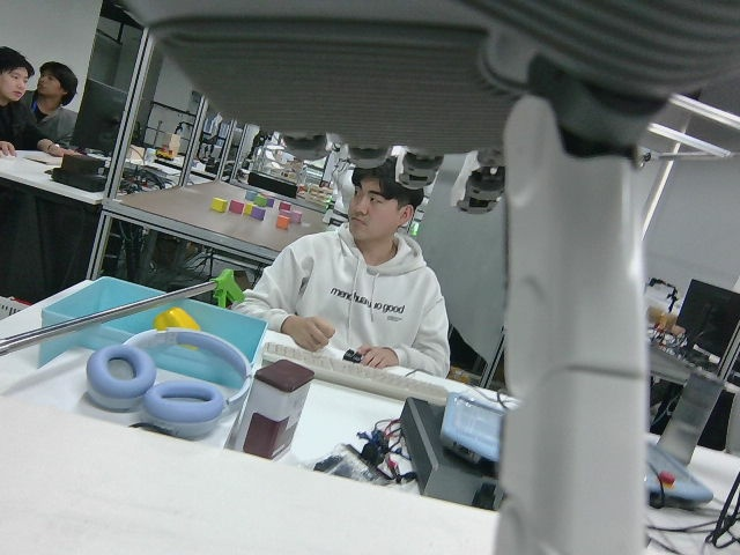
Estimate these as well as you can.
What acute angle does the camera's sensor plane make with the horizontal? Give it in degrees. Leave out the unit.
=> 82
